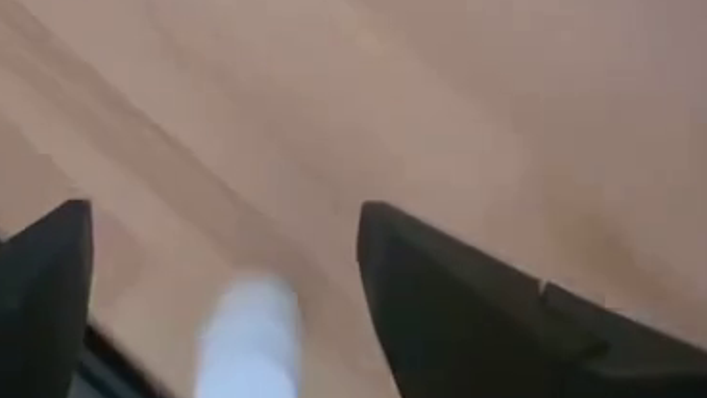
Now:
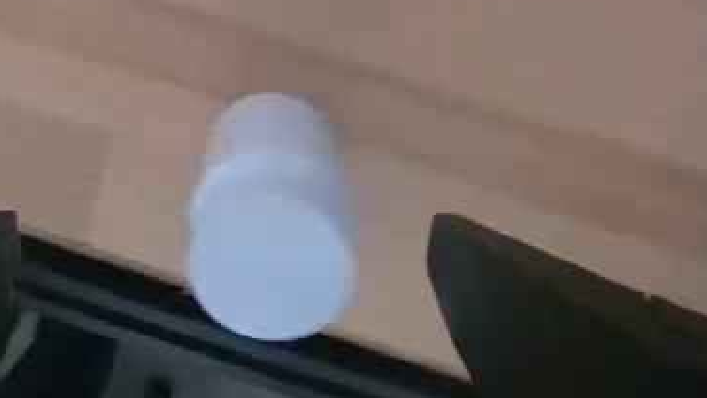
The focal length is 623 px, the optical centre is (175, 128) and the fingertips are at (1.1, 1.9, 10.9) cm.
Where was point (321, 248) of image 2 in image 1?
[279, 391]
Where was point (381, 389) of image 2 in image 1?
out of view
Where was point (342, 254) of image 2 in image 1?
out of view
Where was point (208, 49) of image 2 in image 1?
[239, 226]
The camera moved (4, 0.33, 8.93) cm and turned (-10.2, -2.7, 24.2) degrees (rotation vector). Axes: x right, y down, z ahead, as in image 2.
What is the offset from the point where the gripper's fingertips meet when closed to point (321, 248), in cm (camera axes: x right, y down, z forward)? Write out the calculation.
Same point in image 1: (279, 391)
Lens distortion: small
Without the rotation = (279, 391) rotated by (10.2, 2.7, -24.2) degrees = (376, 206)
Disparity in x = 376 − 321 = 55 px
Pixels from centre = 376 − 175 = 201 px
Depth = (focal length × move right − pixels from centre × move ahead) ÷ disparity = (623 × 4 − 201 × 8.93) ÷ 55 = (2492 − 1794.93) ÷ 55 = 697.07 ÷ 55 = 12.7 cm
Right of the camera = (x − centre x) × depth ÷ focal length = (321 − 175) × 12.7 ÷ 623 = 3.0 cm
Down from the camera = (y − centre y) × depth ÷ focal length = (248 − 128) × 12.7 ÷ 623 = 2.4 cm
From the fingertips = (right, down, depth) − fingertips = (3.0, 2.4, 12.7) − (1.1, 1.9, 10.9) = (1.9, 0.5, 1.8) cm
Would the fingertips close on that exact spot? maybe
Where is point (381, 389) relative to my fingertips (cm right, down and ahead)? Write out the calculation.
Same point in image 1: out of view, so can't triangulate
Depth by eye ≈ 22.5 cm
Right of the camera = (x − centre x) × depth ÷ focal length = (381 − 175) × 22.5 ÷ 623 = 7.4 cm
Down from the camera = (y − centre y) × depth ÷ focal length = (389 − 128) × 22.5 ÷ 623 = 9.4 cm
From the fingertips = (right, down, depth) − fingertips = (7.4, 9.4, 22.5) − (1.1, 1.9, 10.9) = (6.3, 7.5, 11.6) cm
Would the fingertips close on that exact spot? no
